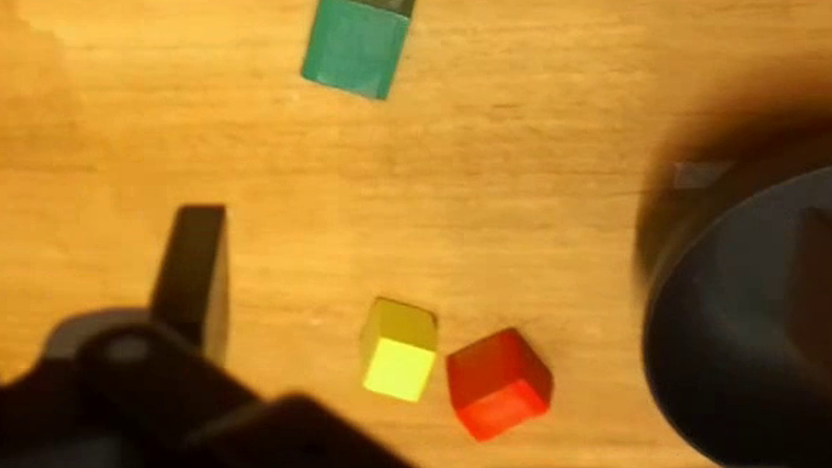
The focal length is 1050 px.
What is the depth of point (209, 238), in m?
0.142
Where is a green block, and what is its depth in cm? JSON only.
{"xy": [360, 36], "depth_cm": 41.4}
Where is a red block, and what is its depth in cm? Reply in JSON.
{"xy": [498, 384], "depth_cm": 49.4}
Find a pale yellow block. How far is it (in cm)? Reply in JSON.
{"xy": [398, 346], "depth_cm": 49.3}
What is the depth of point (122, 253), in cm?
52.6
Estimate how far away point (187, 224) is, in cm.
14.7
